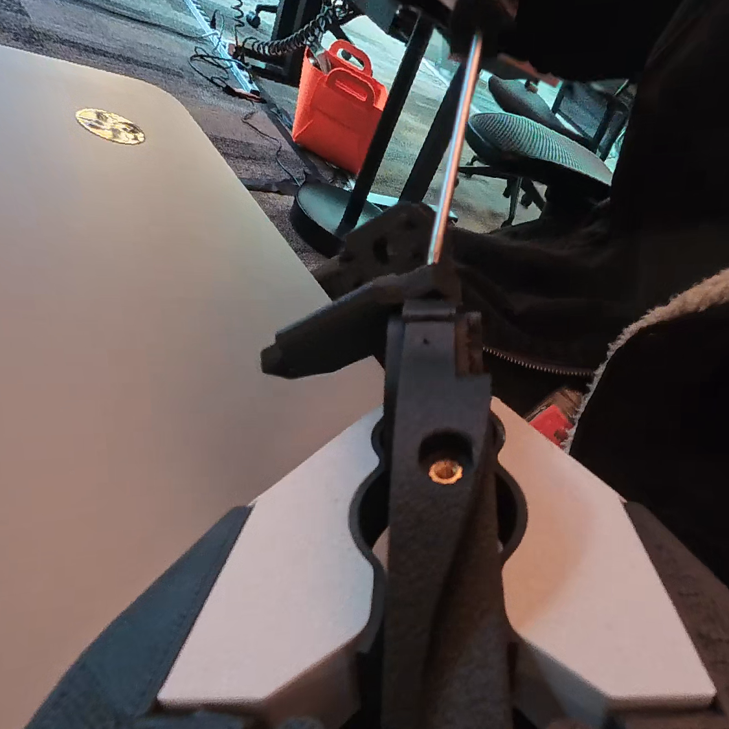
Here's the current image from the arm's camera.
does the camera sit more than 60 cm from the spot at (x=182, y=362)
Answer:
no
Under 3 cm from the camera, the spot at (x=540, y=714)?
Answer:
no
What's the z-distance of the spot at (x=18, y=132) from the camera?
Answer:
32.8 cm
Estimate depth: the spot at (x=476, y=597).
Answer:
6.5 cm
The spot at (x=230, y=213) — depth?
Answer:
35.3 cm
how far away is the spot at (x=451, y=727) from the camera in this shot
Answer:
5.4 cm
